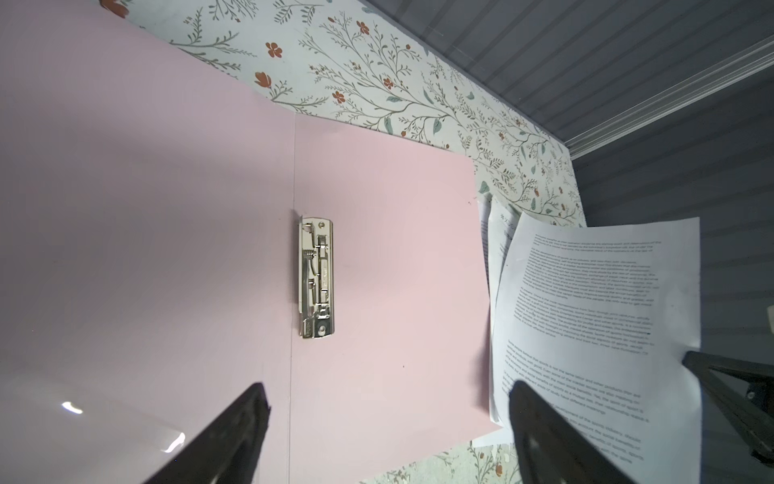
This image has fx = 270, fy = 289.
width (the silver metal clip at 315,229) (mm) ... 29
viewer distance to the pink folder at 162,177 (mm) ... 196
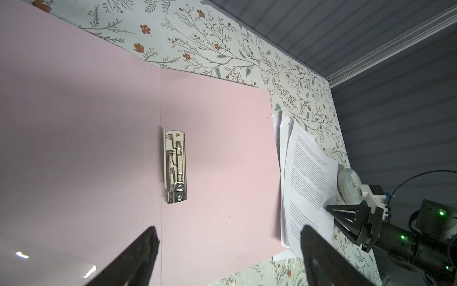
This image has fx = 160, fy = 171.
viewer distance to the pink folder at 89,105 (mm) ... 198
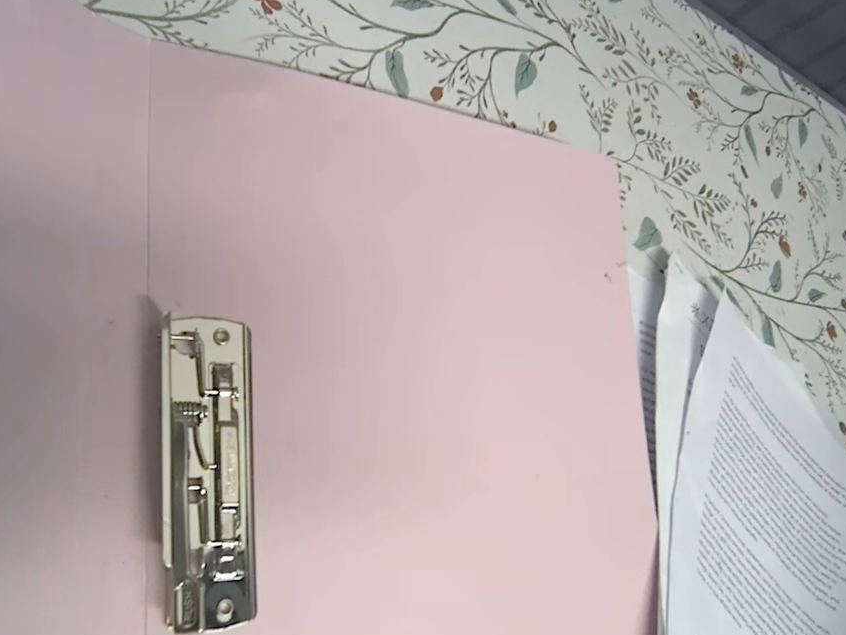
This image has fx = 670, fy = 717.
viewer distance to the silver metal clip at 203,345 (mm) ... 234
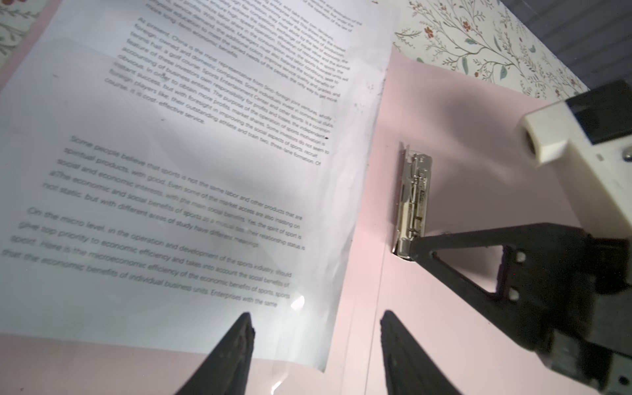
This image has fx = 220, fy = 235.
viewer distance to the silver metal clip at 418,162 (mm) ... 216
